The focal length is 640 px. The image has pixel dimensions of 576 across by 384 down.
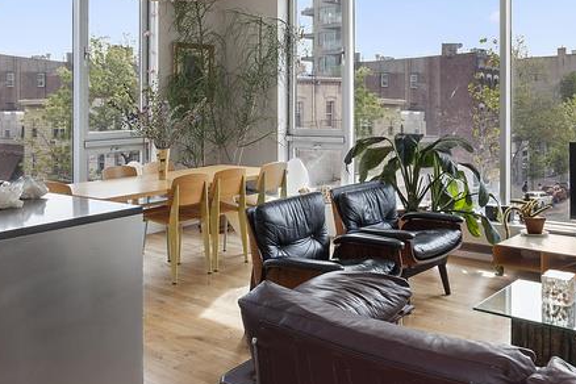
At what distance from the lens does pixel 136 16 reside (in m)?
6.63

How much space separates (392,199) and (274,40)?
9.17 ft

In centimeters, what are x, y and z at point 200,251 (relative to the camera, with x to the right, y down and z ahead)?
(-79, 52, 587)

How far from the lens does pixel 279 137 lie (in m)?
6.91

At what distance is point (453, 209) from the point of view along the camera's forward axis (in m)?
5.09

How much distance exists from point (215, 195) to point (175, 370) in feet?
6.52

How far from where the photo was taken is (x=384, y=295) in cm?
256

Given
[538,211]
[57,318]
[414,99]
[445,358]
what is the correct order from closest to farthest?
[445,358] → [57,318] → [538,211] → [414,99]

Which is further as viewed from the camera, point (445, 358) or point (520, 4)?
point (520, 4)

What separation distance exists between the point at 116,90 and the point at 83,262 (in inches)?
166

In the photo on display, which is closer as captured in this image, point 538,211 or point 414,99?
point 538,211

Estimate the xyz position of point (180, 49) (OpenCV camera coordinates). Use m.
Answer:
(-1.15, -1.55, 6.76)

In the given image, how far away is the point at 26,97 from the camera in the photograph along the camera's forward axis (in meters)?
5.78

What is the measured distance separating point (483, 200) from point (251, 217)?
6.94 feet

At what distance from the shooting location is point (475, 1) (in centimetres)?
541

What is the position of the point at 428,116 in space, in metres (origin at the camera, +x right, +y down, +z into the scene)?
(1.31, -0.72, 5.86)

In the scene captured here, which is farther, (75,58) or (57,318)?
(75,58)

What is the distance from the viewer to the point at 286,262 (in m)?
3.47

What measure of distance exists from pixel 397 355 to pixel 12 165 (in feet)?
7.38

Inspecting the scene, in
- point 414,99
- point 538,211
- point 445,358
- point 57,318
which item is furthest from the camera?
point 414,99

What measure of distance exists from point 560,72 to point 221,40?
368 centimetres

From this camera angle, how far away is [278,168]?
5.68 meters

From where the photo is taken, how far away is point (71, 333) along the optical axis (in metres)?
2.52
